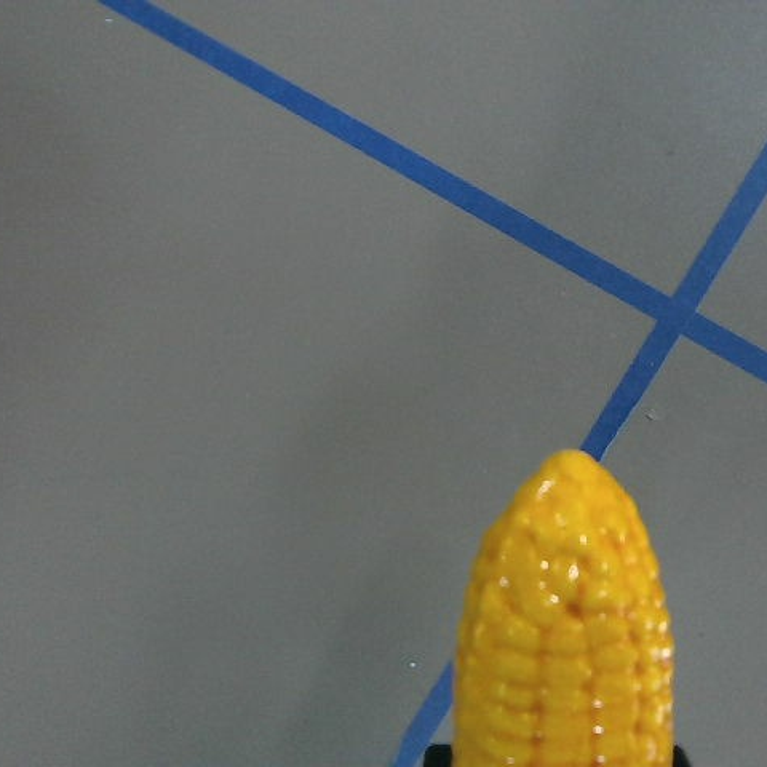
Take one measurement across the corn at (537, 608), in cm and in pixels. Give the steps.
Real span ≈ 4.4 cm
Edge pixels: (465, 608), (665, 608)
Apparent span = 665 - 465 = 200 px
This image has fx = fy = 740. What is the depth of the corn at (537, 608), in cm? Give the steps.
Depth = focal length * real span / apparent span = 740 * 4.4 / 200 = 16.3 cm
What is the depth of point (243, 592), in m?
0.308
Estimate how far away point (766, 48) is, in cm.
27.5
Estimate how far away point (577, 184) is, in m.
0.285
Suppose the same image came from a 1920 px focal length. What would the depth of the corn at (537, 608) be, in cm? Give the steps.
Depth = focal length * real span / apparent span = 1920 * 4.4 / 200 = 42.2 cm
